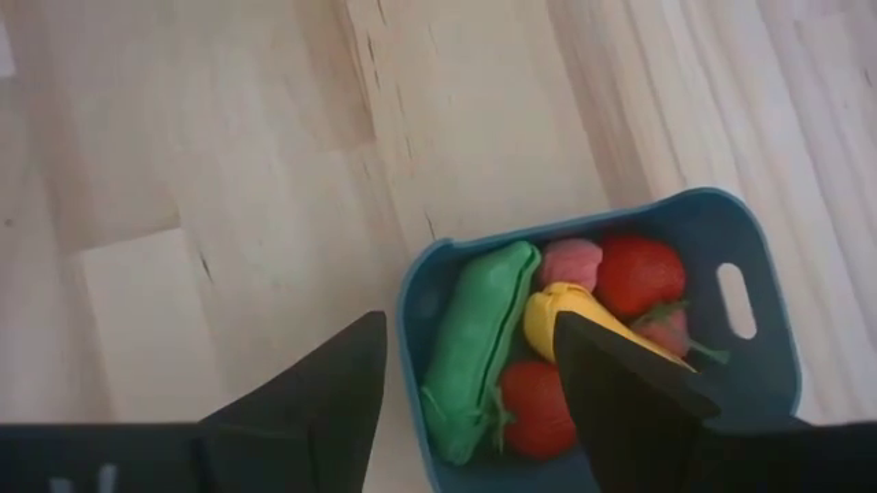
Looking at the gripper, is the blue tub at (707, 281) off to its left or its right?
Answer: Right
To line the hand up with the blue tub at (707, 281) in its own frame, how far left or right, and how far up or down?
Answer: 11.1 cm to the right and 2.7 cm down
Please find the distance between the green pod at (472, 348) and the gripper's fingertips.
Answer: 6.8 cm
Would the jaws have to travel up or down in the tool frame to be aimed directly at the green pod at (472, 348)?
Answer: Down
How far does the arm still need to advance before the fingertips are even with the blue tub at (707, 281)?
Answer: 8.3 cm
